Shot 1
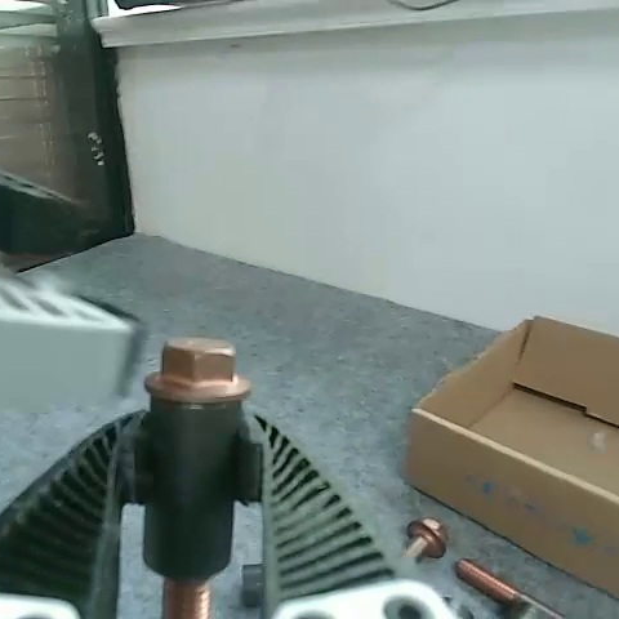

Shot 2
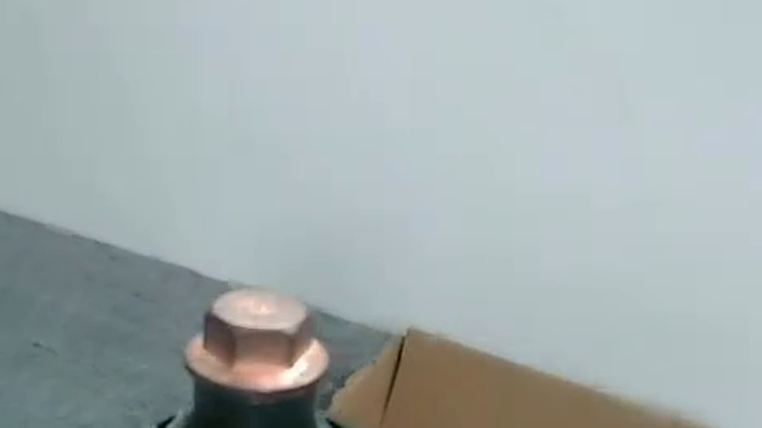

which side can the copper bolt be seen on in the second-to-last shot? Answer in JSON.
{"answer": "right"}
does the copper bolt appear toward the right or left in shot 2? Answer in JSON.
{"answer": "left"}
